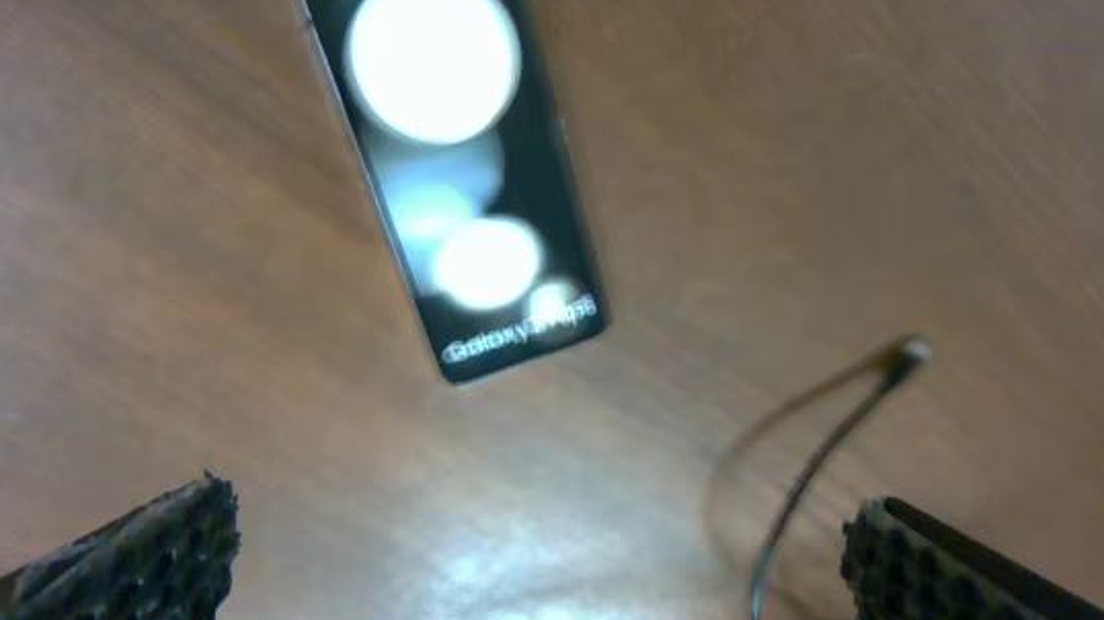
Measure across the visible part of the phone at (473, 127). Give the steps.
True size: about 7.0 cm
Edge pixels: (363, 164), (552, 101)
Size in pixels = sqrt((552 - 363)^2 + (164 - 101)^2) = 199 px
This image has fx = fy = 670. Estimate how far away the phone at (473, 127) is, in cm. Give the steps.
Distance from the camera = focal length * true size / size in pixels = 670 * 7.0 / 199 = 23.6 cm
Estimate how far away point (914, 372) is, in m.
0.314
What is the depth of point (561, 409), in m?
0.278
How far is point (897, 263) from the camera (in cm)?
29.7
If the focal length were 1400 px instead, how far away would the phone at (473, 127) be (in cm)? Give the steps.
Distance from the camera = focal length * true size / size in pixels = 1400 * 7.0 / 199 = 49.2 cm
